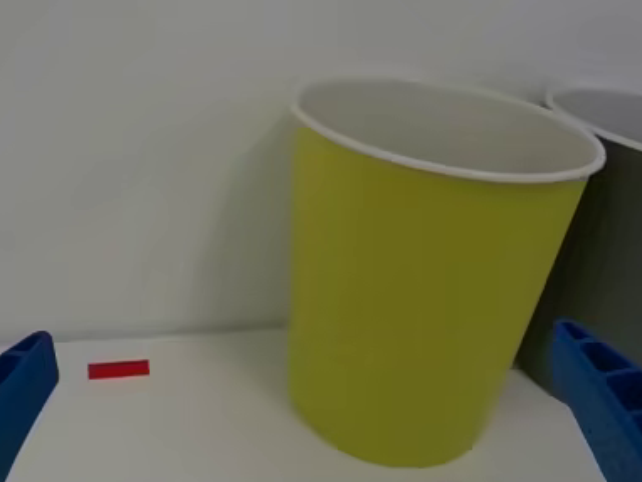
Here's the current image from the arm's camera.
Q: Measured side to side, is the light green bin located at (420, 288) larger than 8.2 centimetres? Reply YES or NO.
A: YES
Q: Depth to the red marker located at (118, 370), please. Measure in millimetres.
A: 503
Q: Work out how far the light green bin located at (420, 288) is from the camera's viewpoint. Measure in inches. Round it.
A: 15
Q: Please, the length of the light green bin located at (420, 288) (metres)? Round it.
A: 0.28
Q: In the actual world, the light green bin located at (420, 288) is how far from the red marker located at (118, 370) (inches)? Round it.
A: 10
